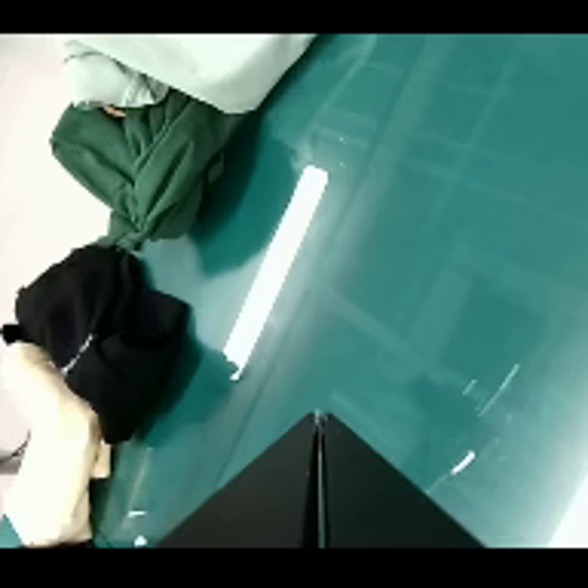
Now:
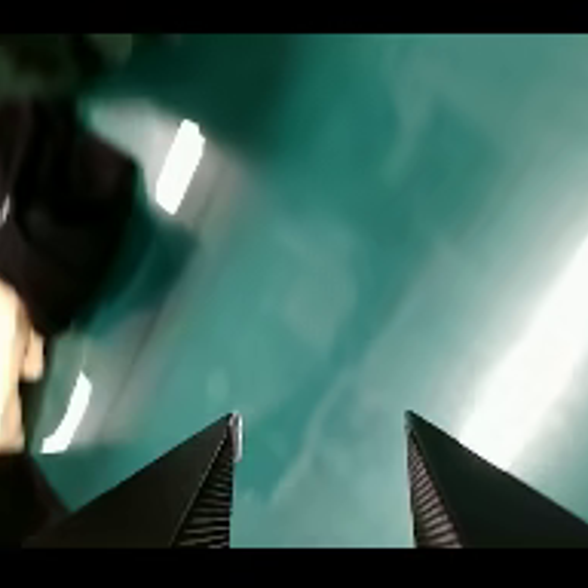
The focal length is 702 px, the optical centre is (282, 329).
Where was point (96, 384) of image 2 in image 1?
[152, 480]
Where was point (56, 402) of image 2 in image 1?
[120, 500]
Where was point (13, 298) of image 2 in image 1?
[88, 412]
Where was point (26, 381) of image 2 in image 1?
[94, 480]
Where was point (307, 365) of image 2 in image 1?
hidden
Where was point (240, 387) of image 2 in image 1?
hidden
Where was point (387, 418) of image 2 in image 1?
hidden
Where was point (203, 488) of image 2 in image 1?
on the gripper
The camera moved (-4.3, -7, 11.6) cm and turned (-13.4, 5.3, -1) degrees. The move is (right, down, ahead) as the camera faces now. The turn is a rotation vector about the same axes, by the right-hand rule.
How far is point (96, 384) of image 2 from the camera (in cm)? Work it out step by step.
Match in image 1: (152, 480)
Lens distortion: small
Without the rotation = (152, 480) rotated by (13.4, -5.3, 1) degrees = (86, 312)
Shift in y = 312 - 384 = -72 px
Pixels from centre = 312 - 329 = -17 px
Depth = (focal length * move down - pixels from centre * move ahead) / shift = (702 * (-7) - (-17) * 11.6) / (-72) = (-4914 - (-197.2)) / (-72) = -4716.8 / (-72) = 65.5 cm
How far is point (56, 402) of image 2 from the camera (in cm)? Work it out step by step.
Match in image 1: (120, 500)
Lens distortion: small
Without the rotation = (120, 500) rotated by (13.4, -5.3, 1) degrees = (54, 331)
Shift in y = 331 - 402 = -71 px
Pixels from centre = 331 - 329 = 2 px
Depth = (focal length * move down - pixels from centre * move ahead) / shift = (702 * (-7) - 2 * 11.6) / (-71) = (-4914 - 23.2) / (-71) = -4937.2 / (-71) = 69.5 cm
